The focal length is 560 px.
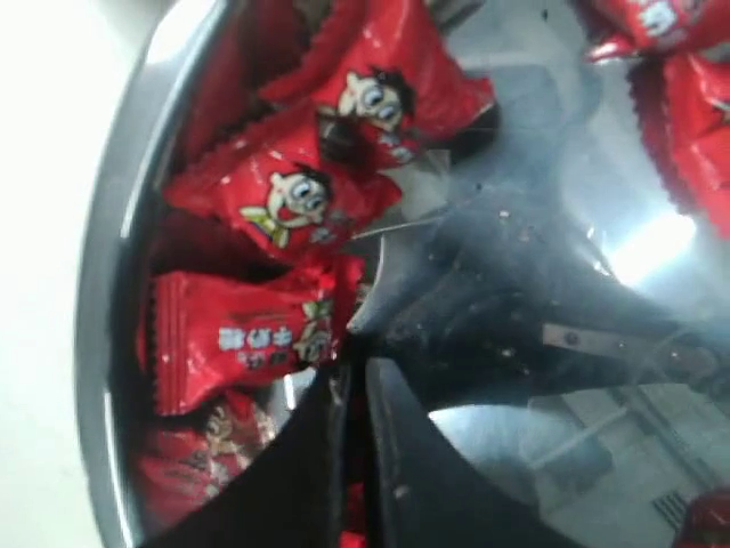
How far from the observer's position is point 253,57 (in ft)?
0.286

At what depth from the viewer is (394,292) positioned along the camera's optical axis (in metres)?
0.130

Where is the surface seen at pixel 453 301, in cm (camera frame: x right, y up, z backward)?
(2.1, -1.2, -13.3)

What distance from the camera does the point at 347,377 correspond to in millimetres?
105

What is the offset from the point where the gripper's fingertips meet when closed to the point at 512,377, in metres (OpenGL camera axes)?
(0.036, 0.002, -0.014)

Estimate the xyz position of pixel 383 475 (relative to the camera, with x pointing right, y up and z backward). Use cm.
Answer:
(0.3, -3.1, -7.7)

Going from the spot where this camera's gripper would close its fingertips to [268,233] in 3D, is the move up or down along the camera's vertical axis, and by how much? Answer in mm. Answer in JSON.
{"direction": "up", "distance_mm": 35}

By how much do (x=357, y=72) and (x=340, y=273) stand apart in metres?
0.045

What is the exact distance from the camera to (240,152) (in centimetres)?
9.4

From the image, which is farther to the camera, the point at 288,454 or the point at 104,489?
the point at 104,489

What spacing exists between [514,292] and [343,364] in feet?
0.150

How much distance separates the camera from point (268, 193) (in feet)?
0.315

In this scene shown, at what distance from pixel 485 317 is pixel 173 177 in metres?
0.077

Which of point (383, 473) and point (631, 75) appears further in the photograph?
point (631, 75)

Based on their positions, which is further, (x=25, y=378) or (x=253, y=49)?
(x=25, y=378)

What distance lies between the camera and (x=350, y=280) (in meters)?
0.122

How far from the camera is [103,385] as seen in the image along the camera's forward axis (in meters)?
0.102

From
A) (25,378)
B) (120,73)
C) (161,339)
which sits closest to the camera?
(161,339)

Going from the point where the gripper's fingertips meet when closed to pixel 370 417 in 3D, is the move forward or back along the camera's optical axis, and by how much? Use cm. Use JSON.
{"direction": "back", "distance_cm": 2.3}

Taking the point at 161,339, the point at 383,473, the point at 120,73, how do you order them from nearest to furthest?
the point at 383,473 < the point at 161,339 < the point at 120,73

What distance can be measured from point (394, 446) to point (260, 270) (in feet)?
0.158

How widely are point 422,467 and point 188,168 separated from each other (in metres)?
0.059

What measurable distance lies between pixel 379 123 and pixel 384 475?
0.055 m

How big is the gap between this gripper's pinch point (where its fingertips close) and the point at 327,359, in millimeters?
11

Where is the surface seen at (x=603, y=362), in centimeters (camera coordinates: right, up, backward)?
(5.6, -2.6, -13.2)

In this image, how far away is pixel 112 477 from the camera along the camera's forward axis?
0.351 feet

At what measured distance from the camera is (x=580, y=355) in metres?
0.132
